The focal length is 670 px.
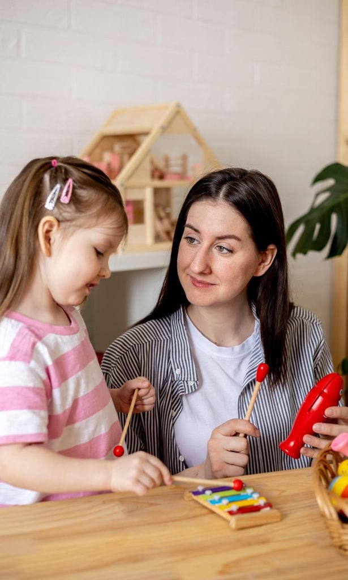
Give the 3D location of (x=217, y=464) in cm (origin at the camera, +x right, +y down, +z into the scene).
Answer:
(9, 35, 134)

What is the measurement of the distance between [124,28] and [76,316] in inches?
73.8

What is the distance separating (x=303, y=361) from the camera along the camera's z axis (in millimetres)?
1716

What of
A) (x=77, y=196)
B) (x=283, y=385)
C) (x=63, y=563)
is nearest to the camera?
(x=63, y=563)

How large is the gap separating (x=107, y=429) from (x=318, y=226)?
1.63 m

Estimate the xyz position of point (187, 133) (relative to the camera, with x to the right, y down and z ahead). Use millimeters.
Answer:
(48, -572, 2457)

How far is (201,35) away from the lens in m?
2.98

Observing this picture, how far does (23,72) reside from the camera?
8.17ft

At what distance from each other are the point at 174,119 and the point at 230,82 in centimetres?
84

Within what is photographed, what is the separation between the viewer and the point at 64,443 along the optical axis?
113 centimetres

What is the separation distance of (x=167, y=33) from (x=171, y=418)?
1889 millimetres

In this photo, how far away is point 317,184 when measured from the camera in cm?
359

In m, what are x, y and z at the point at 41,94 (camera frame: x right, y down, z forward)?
(-0.50, -0.74, 2.55)

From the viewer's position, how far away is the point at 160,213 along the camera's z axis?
2.40 meters

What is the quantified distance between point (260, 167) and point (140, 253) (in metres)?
1.19

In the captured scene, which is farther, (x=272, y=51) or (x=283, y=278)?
(x=272, y=51)

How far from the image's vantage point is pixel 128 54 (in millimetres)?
2768

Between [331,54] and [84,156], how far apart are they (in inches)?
67.0

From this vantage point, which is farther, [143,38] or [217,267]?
[143,38]

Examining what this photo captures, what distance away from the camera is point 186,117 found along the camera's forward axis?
2422mm

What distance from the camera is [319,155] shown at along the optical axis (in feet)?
11.6

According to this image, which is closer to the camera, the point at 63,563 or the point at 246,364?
the point at 63,563

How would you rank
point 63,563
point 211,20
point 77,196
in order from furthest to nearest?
point 211,20, point 77,196, point 63,563
